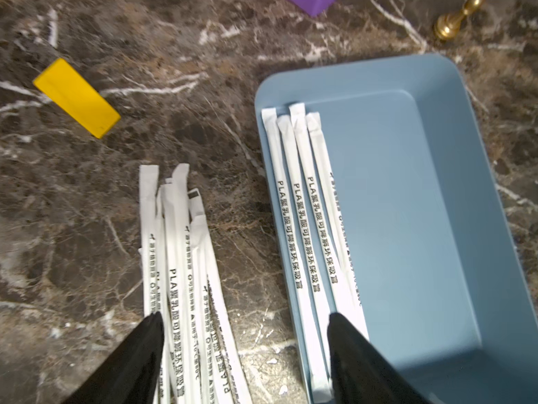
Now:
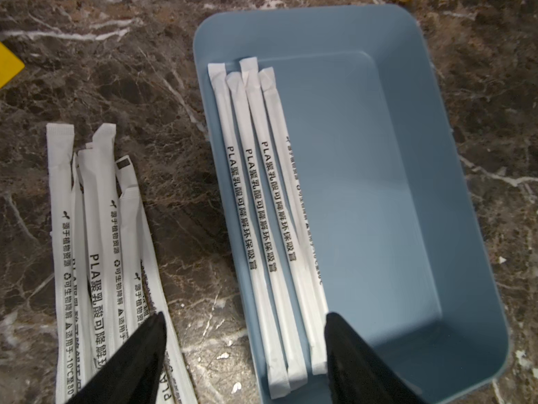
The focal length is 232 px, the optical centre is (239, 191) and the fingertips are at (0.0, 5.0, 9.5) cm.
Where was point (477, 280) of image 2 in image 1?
[517, 312]
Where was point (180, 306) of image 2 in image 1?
[236, 315]
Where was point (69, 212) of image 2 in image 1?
[155, 234]
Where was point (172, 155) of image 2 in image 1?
[230, 187]
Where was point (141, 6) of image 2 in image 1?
[206, 62]
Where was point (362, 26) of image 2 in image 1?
[402, 72]
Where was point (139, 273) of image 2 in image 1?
[206, 286]
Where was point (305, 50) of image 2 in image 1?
[348, 92]
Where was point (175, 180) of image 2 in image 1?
[233, 208]
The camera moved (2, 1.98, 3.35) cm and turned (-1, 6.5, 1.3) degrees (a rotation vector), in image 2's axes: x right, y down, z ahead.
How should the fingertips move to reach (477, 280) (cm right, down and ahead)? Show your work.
In image 1: (517, 312)
Lens distortion: small
Without the rotation = (517, 312) rotated by (1, -6.5, -1.3) degrees = (461, 288)
Shift in x = 461 − 477 = -16 px
Pixels from centre = 461 − 239 = 222 px
Depth = (focal length × move right − pixels from centre × move ahead) ÷ shift = (232 × 2 − 222 × 3.35) ÷ (-16) = (464 − 743.7) ÷ (-16) = -279.7 ÷ (-16) = 17.5 cm
Right of the camera ≈ 18.0 cm
Down from the camera ≈ 6.3 cm
Offset = (right, down, depth) − fingertips = (18.0, 6.3, 17.5) − (0.0, 5.0, 9.5) = (18.0, 1.3, 8.0) cm
Is that point where the fingertips would close? no
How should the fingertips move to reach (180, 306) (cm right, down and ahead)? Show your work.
In image 1: (236, 315)
Lens distortion: small
Without the rotation = (236, 315) rotated by (1, -6.5, -1.3) degrees = (212, 311)
Shift in x = 212 − 180 = 32 px
Pixels from centre = 212 − 239 = -27 px
Depth = (focal length × move right − pixels from centre × move ahead) ÷ shift = (232 × 2 − (-27) × 3.35) ÷ 32 = (464 − (-90.45)) ÷ 32 = 554.45 ÷ 32 = 17.3 cm
Right of the camera ≈ -4.4 cm
Down from the camera ≈ 8.0 cm
Offset = (right, down, depth) − fingertips = (-4.4, 8.0, 17.3) − (0.0, 5.0, 9.5) = (-4.4, 3.0, 7.8) cm
Is that point where the fingertips would close? no
